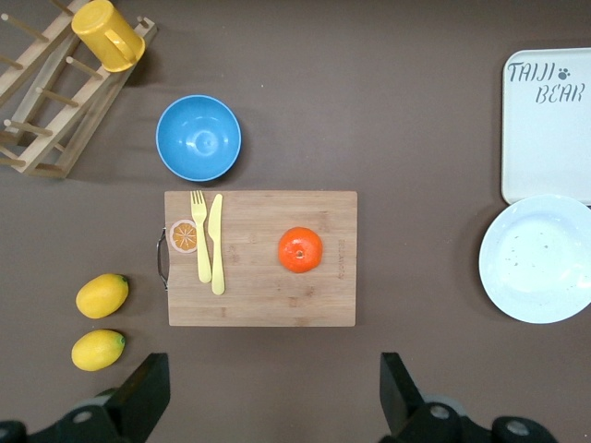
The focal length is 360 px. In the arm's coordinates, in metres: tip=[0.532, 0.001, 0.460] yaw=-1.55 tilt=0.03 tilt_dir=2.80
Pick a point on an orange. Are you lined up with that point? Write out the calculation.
Orange: pixel (300, 244)
Where the gripper would land: (295, 235)
Gap right in the picture: about 0.008 m
Gap up in the picture: about -0.013 m
Picture right, in the arm's axes = (cos(yaw), sin(yaw)) = (cos(-1.55), sin(-1.55)) = (0.021, -1.000)
Picture up, in the arm's axes = (-sin(yaw), cos(yaw)) = (1.000, 0.021)
Move = gap right * picture right + gap up * picture up = 0.008 * (0.021, -1.000) + (-0.013) * (1.000, 0.021) = (-0.013, -0.008) m
Goal = tip + move = (0.532, 0.001) + (-0.013, -0.008) = (0.519, -0.007) m
Length of the move = sqrt((-0.013)^2 + (-0.008)^2) = 0.015 m
Lined up (within 0.02 m)? 0.015 < 0.02, so yes
